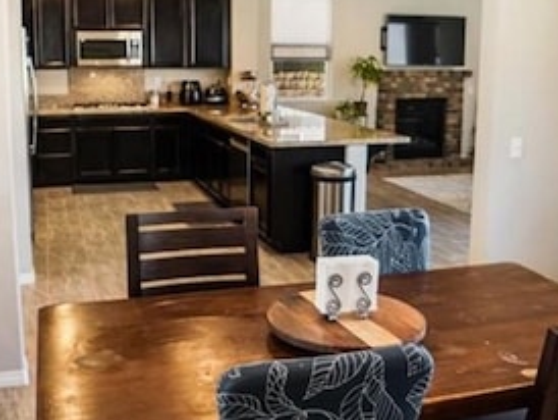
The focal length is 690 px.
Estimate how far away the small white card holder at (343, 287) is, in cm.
198.5
